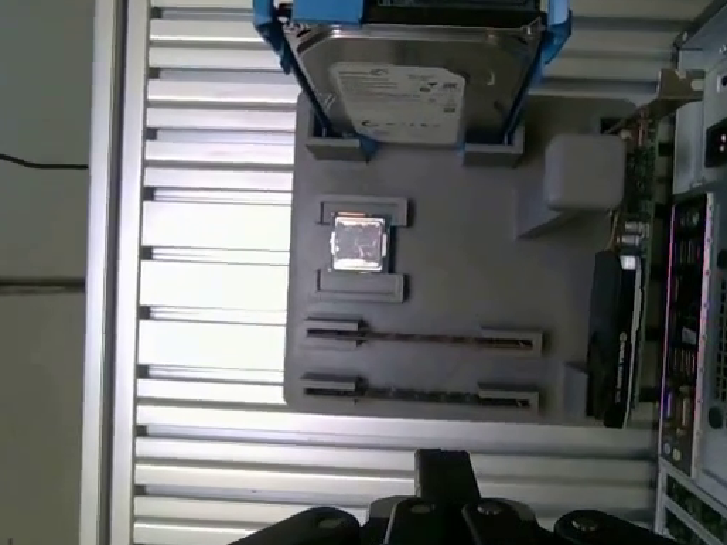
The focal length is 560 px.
<question>I'm curious how wide the square silver processor chip at (361,235) is. Measure in cm. Round it.</question>
<answer>Roughly 3 cm</answer>
<question>How far back from the lens is the square silver processor chip at (361,235) in cm? Round it.</question>
<answer>Roughly 34 cm</answer>
